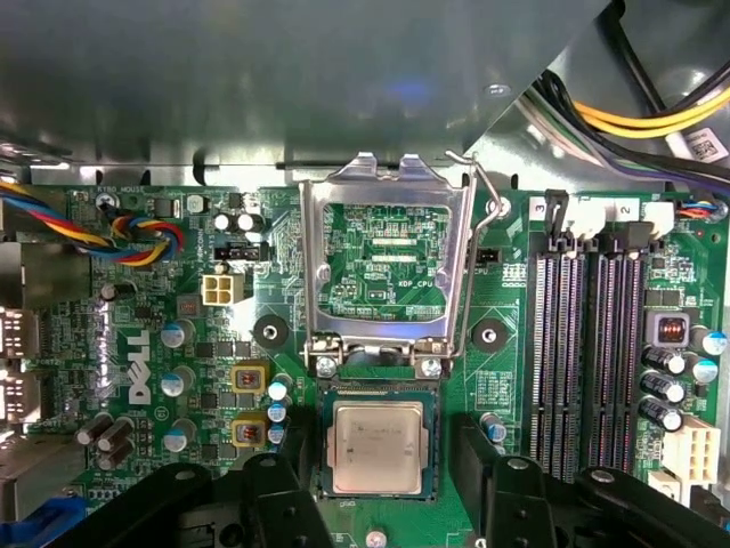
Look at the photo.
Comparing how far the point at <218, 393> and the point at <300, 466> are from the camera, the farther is the point at <218, 393>.
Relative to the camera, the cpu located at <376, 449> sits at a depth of 0.15 meters.
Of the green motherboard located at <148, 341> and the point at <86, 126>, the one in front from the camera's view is the point at <86, 126>.
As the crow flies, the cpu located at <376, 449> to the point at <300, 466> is 0.04 meters.
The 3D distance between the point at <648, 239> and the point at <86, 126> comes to 0.16 meters.
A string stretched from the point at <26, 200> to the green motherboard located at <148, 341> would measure 0.08 meters.
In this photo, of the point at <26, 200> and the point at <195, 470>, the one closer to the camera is the point at <26, 200>.
